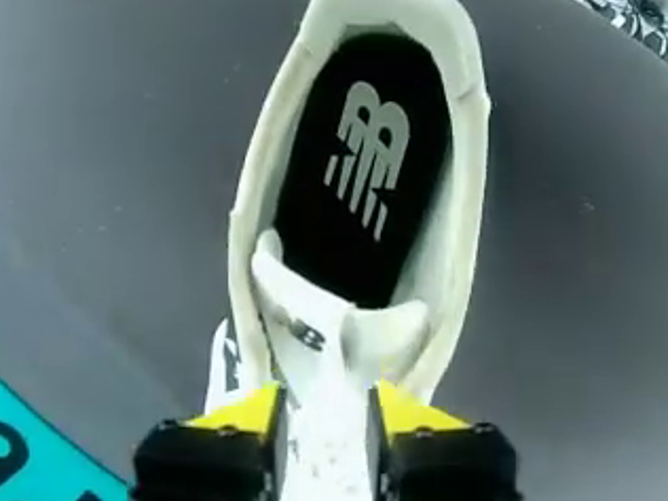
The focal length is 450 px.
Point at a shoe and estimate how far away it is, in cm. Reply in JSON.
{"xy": [358, 210], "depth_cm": 18.0}
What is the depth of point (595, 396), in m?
0.21
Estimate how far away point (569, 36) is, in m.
0.19
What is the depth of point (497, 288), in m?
0.21
